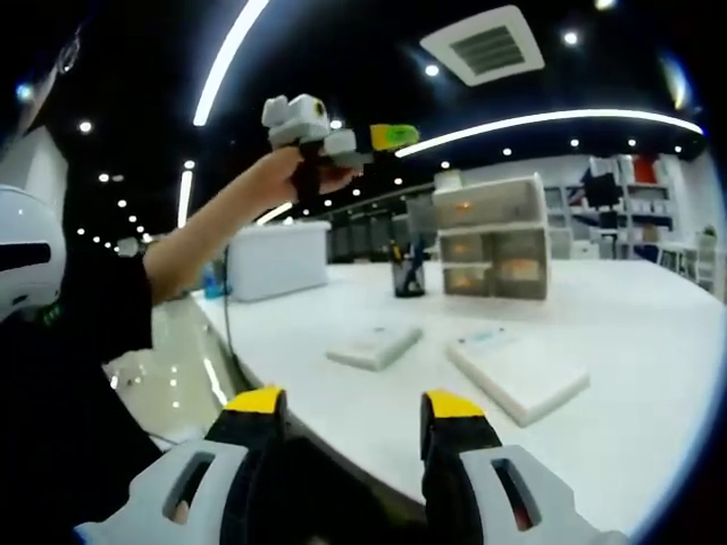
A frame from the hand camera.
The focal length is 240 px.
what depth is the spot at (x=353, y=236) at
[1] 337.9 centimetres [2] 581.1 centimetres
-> 2
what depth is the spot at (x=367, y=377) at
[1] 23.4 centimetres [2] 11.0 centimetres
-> 1
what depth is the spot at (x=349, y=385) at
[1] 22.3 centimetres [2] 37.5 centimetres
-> 1
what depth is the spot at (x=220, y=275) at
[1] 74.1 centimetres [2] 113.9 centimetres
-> 2
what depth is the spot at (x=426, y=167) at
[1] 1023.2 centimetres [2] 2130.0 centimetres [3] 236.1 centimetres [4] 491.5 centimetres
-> 4
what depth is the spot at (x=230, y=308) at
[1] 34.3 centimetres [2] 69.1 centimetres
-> 2
